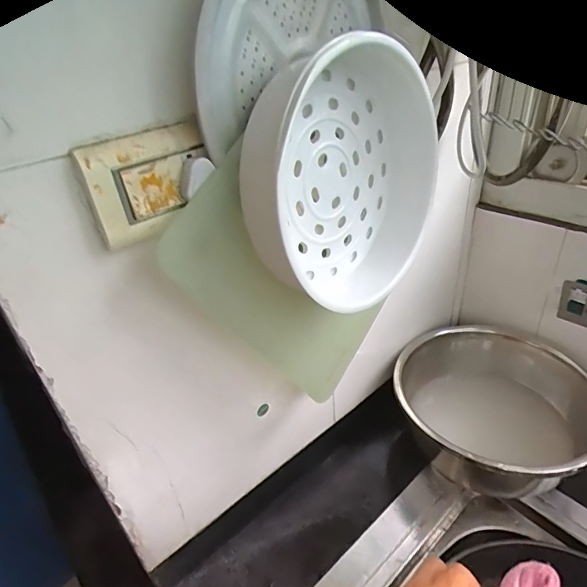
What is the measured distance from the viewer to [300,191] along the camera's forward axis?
0.369m

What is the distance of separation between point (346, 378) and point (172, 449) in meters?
0.258

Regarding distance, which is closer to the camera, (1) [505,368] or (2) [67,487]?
(1) [505,368]

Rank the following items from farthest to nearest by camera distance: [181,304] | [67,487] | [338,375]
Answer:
[67,487], [338,375], [181,304]

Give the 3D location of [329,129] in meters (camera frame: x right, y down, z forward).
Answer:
(0.032, -0.143, 0.379)

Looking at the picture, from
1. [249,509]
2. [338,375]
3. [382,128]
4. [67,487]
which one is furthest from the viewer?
[67,487]

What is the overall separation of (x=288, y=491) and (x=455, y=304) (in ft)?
1.369

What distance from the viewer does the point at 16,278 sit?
11.46 inches

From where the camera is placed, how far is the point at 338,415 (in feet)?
2.083

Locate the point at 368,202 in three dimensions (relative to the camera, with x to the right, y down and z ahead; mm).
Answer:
(77, -93, 442)

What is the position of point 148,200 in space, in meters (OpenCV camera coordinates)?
(-0.104, -0.067, 0.311)

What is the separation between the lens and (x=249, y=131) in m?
0.320

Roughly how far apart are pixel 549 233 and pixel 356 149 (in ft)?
1.557

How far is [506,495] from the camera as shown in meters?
0.570

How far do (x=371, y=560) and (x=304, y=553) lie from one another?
0.273 ft

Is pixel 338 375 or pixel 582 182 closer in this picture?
pixel 338 375

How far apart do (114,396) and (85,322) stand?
0.080m

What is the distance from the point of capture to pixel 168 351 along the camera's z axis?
408mm

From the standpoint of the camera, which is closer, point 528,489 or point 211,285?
point 211,285

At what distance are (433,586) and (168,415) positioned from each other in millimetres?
285

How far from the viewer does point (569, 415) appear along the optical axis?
0.576m

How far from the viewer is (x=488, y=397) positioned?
0.650 m

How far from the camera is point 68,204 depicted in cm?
29.1
